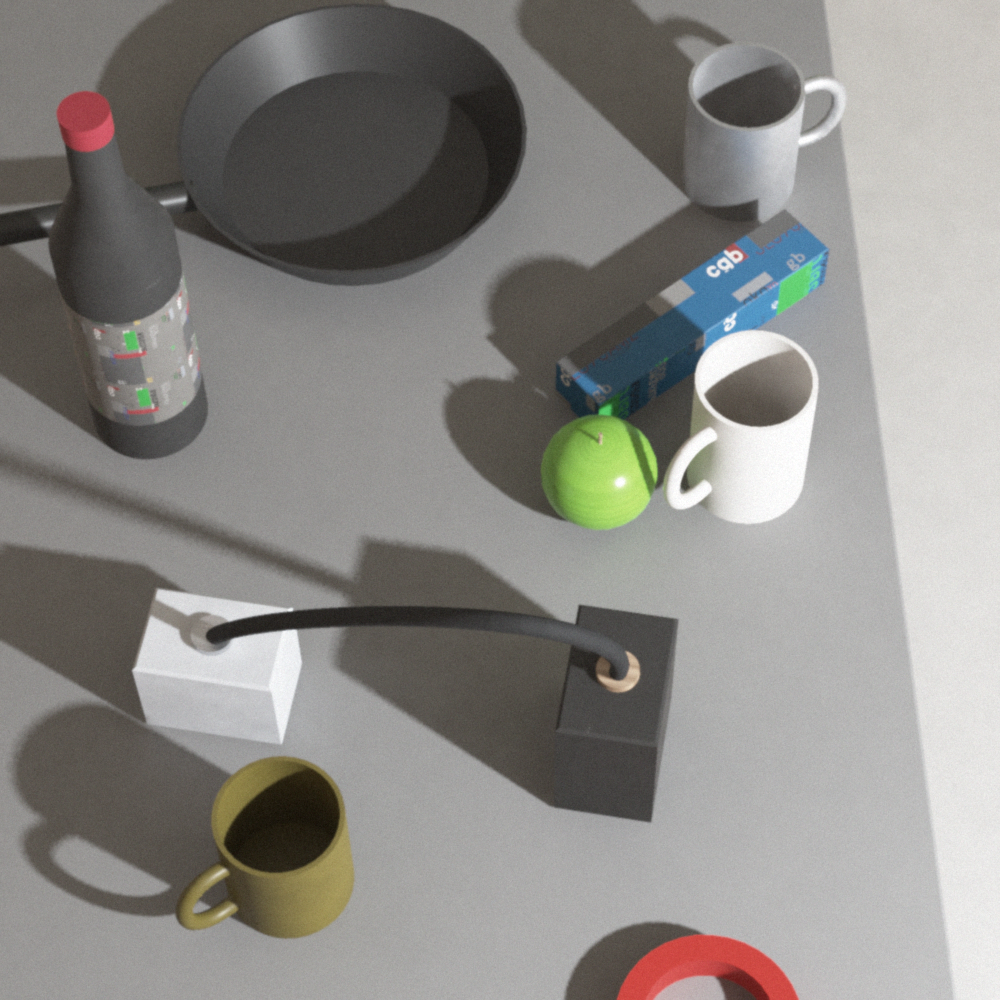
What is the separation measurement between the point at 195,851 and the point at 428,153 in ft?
1.792

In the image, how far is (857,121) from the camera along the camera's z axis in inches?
107.84

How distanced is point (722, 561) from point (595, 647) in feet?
1.100

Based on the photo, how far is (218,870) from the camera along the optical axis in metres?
1.465

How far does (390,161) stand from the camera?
1.828 m

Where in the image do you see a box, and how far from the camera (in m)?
[692, 319], 1.709 m

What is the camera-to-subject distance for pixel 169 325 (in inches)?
63.01

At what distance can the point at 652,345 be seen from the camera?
1.698 m

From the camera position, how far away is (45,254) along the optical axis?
1793 millimetres

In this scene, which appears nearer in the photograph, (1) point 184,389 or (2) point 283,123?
(1) point 184,389

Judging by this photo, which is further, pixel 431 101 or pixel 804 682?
pixel 431 101

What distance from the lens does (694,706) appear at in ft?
5.254

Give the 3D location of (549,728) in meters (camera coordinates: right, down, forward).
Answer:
(0.030, 0.140, 1.595)

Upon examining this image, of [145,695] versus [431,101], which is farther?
[431,101]

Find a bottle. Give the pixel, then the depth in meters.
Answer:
(124, 294), 1.552 meters

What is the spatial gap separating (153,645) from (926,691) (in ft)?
3.373

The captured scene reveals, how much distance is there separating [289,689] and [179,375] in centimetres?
21.5

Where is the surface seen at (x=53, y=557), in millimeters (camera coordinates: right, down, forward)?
(-285, 37, 1664)

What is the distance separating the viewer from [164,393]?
5.406 ft
